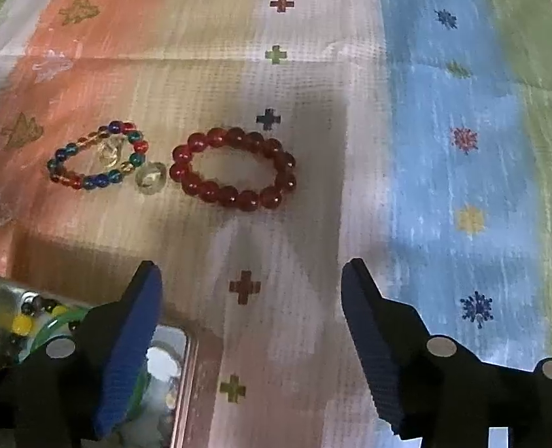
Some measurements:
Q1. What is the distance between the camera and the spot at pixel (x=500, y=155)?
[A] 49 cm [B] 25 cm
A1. B

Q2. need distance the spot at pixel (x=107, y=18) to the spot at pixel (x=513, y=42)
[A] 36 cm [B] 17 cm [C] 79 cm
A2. A

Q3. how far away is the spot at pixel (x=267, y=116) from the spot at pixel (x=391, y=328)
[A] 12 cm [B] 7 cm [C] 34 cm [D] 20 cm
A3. D

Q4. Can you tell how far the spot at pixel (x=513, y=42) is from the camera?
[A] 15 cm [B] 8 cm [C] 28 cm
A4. C

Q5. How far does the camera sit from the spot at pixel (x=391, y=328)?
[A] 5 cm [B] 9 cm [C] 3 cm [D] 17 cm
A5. B

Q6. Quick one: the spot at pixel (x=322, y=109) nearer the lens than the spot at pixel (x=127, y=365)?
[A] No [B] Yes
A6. A

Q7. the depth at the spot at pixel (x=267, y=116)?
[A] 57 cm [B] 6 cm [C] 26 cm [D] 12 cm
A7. C

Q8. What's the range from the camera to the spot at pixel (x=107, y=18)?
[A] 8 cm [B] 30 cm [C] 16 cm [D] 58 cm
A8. B

